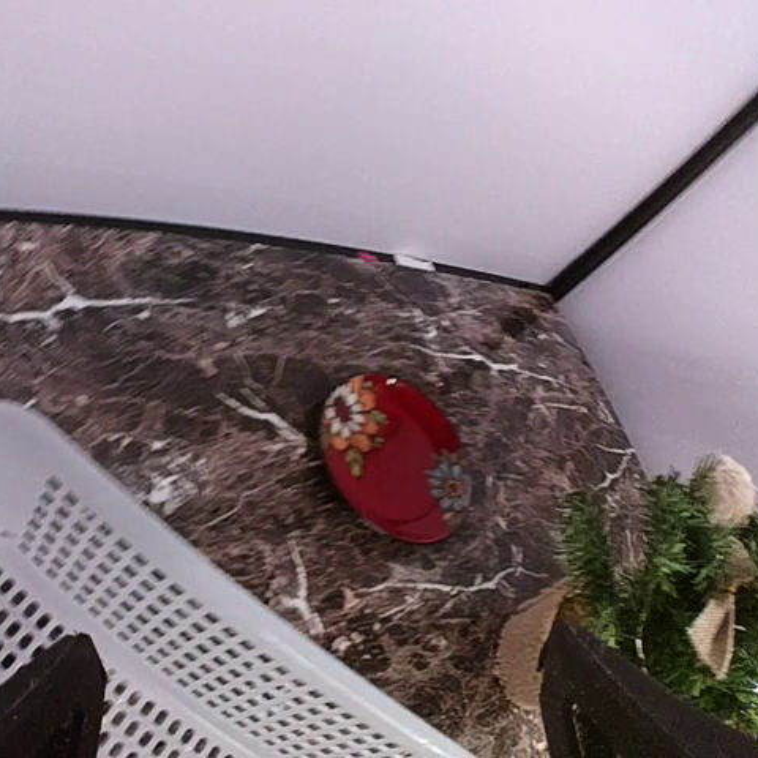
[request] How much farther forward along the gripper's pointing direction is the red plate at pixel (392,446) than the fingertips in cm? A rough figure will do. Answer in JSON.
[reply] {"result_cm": 34}
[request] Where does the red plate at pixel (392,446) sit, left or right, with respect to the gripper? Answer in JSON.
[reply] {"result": "right"}
